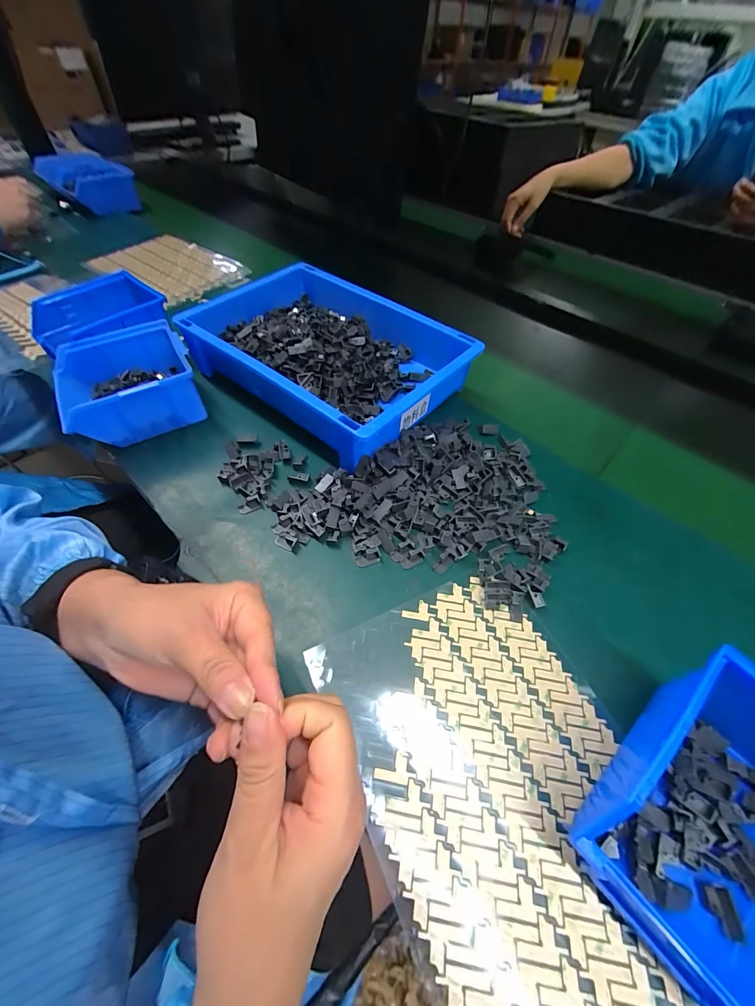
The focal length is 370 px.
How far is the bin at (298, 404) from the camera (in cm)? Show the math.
Opposite edges: (175, 316), (483, 351)
Actual size ~ 37.7 cm
Apparent size = sqrt((483 - 175)**2 + (351 - 316)**2) = 310 px
Depth = focal length * actual size / apparent size = 370 * 37.7 / 310 = 45.0 cm
